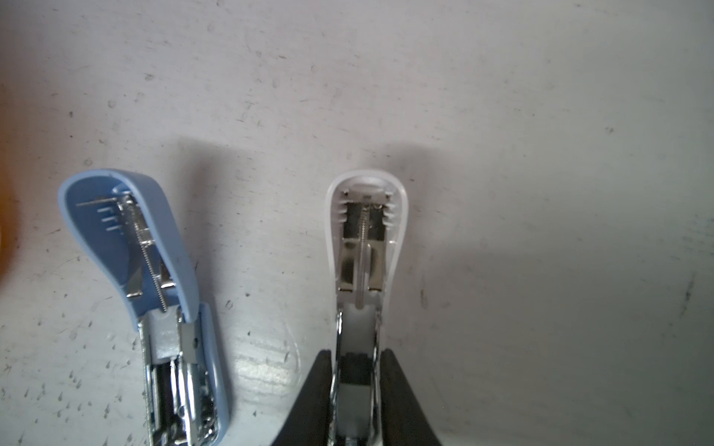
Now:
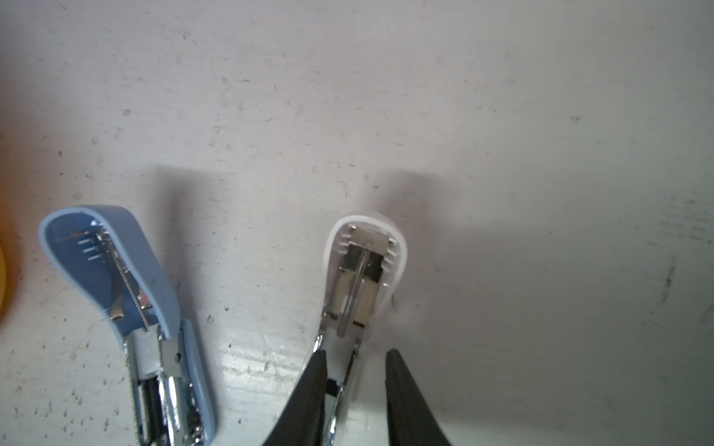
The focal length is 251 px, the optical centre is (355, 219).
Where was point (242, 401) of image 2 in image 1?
[259, 392]
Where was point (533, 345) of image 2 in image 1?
[557, 349]
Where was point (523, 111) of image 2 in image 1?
[560, 117]
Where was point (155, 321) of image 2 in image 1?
[175, 302]
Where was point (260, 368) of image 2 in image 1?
[280, 359]
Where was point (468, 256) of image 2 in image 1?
[499, 257]
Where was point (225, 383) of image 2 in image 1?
[242, 373]
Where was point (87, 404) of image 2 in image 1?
[86, 388]
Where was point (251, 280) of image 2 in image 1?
[276, 266]
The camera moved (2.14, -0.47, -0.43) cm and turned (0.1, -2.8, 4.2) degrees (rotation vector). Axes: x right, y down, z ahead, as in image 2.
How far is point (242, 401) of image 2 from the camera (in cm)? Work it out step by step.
Match in image 1: (259, 392)
Lens distortion: small, but non-square pixels can throw off triangulation
Depth by eye: about 12.0 cm
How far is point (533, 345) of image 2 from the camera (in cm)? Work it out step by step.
Match in image 1: (557, 349)
Lens distortion: small, but non-square pixels can throw off triangulation
Depth by eye: about 11.6 cm
